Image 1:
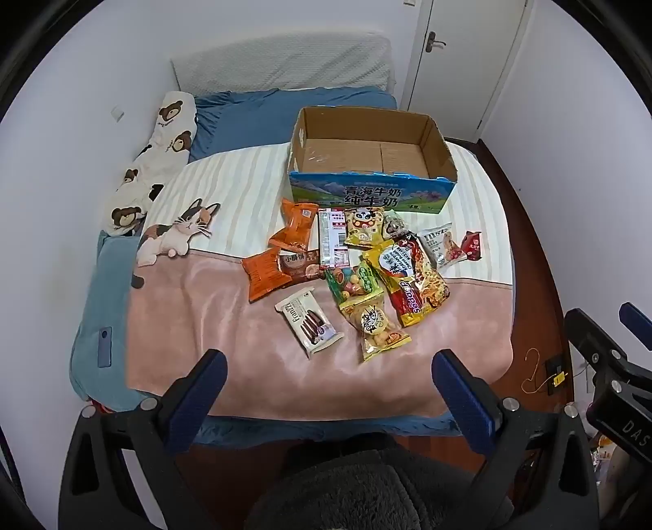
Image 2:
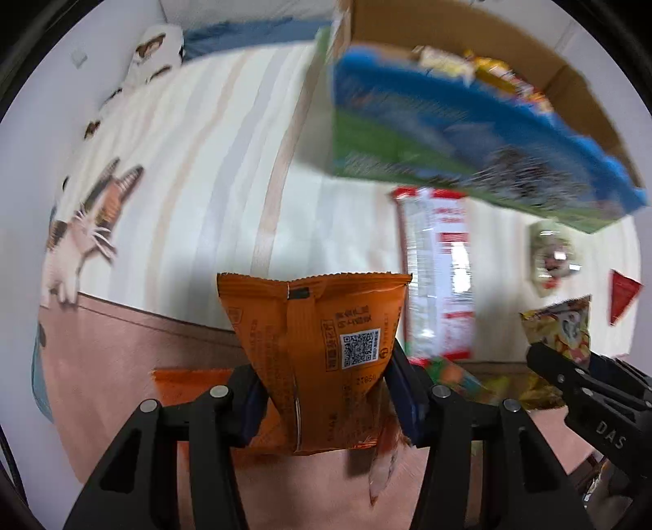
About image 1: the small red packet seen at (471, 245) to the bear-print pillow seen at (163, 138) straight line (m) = 1.414
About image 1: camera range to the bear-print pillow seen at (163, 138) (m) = 0.943
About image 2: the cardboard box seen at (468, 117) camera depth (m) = 0.108
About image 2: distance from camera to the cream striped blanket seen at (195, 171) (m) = 0.193
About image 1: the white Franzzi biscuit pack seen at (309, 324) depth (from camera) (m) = 0.449
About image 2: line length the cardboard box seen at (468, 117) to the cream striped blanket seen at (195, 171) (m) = 0.221
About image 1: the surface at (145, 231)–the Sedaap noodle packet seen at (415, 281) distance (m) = 0.629
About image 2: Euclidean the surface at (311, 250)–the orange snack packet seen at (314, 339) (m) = 0.105
